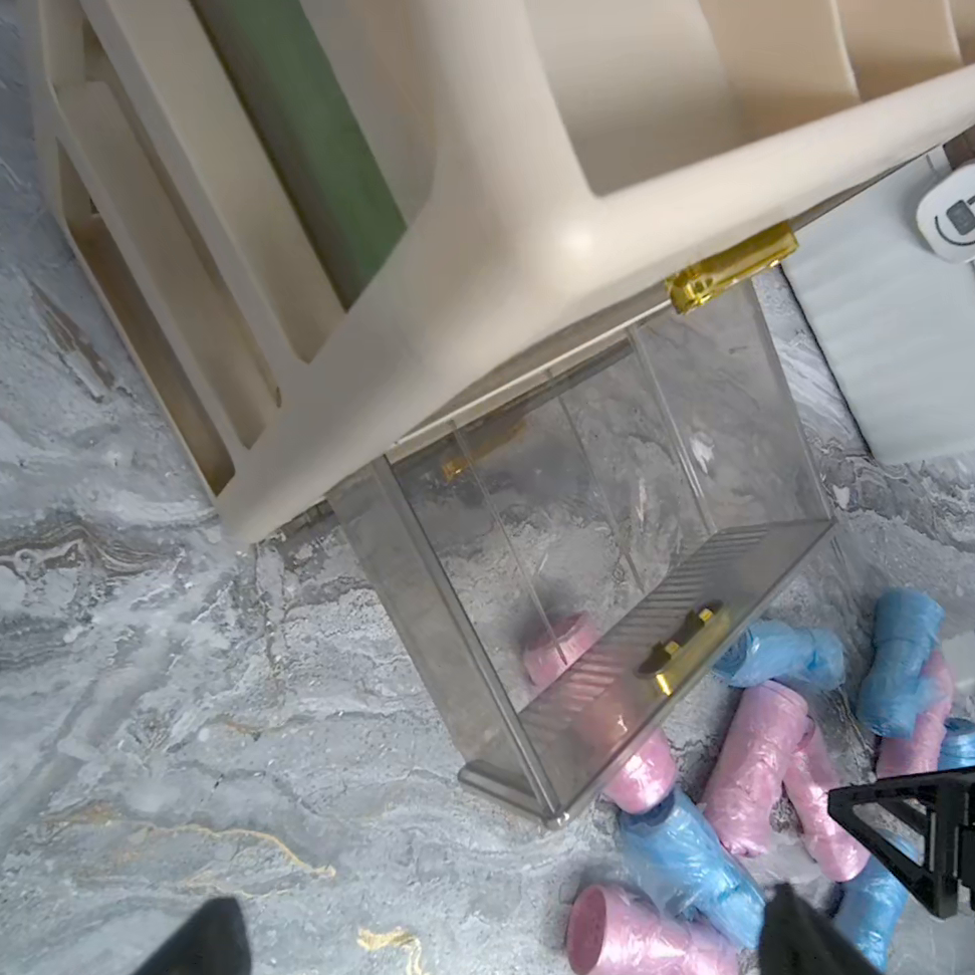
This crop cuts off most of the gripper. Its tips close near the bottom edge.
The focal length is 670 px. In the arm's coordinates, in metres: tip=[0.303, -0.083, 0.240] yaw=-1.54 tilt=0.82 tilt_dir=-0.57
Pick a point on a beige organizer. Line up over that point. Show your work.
Beige organizer: pixel (540, 143)
Spot straight below the gripper: (230, 769)
Gap right in the picture ≈ -0.012 m (as if seen from straight overhead; perspective puts the point's pixel right of the landing spot)
Gap up in the picture ≈ 0.095 m
Picture right, in the arm's axes = (cos(yaw), sin(yaw)) = (cos(-1.54), sin(-1.54)) = (0.031, -1.000)
Picture up, in the arm's axes = (-sin(yaw), cos(yaw)) = (1.000, 0.031)
Move = gap right * picture right + gap up * picture up = -0.012 * (0.031, -1.000) + 0.095 * (1.000, 0.031) = (0.095, 0.015) m
Goal = tip + move = (0.303, -0.083) + (0.095, 0.015) = (0.398, -0.068) m
Distance to move = sqrt(0.095^2 + 0.015^2) = 0.096 m
Lined up to begin with (within 0.02 m)? 0.096 >= 0.02, so no
